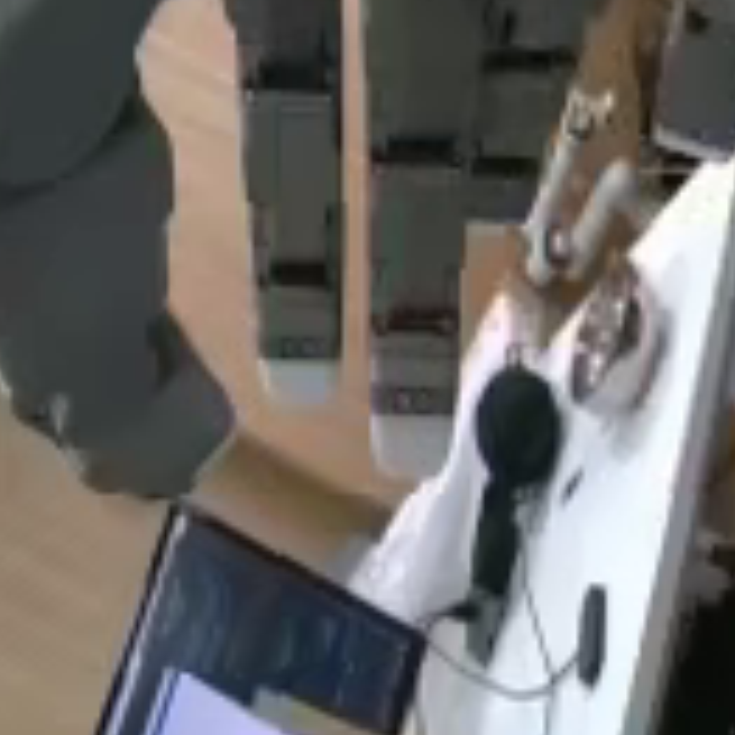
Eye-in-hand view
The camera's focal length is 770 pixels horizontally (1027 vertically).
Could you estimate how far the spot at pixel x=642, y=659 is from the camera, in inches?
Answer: 21.6 inches.
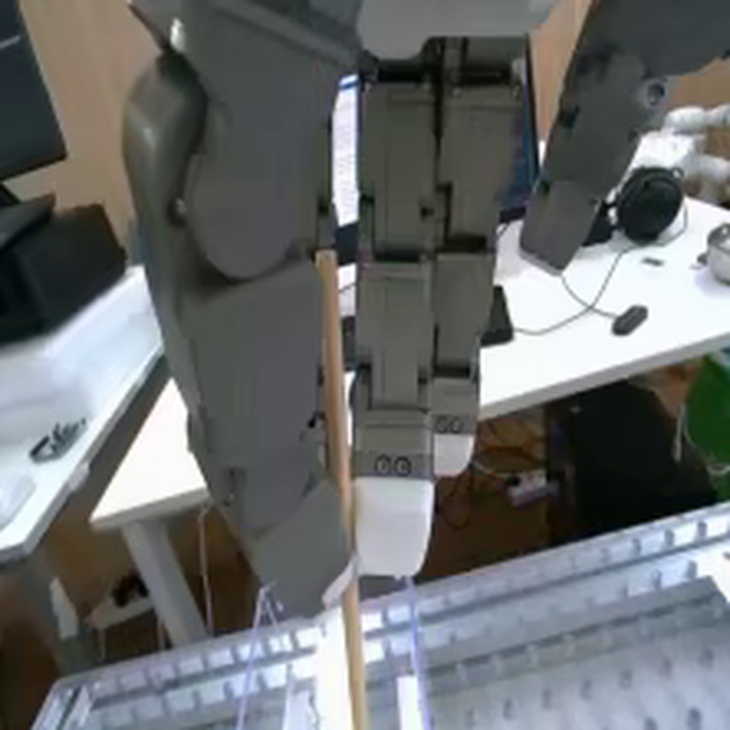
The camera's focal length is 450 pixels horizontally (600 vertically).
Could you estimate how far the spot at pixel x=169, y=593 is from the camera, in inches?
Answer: 28.4 inches.
